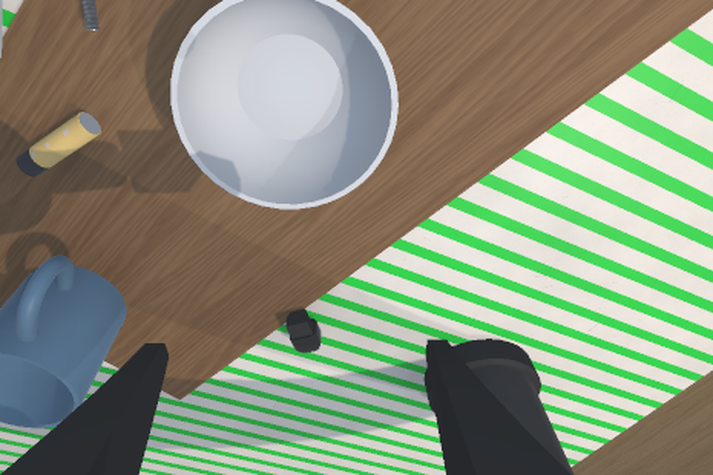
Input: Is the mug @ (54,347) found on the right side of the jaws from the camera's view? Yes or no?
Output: No
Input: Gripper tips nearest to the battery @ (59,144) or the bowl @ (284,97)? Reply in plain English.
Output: The bowl.
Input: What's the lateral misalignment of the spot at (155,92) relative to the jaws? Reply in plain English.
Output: 3.3 inches to the left, roughly.
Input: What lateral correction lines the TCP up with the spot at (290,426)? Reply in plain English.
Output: I'd say 1.0 inches to the left.
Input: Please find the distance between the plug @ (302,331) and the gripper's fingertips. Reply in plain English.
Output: Something like 7.8 inches.
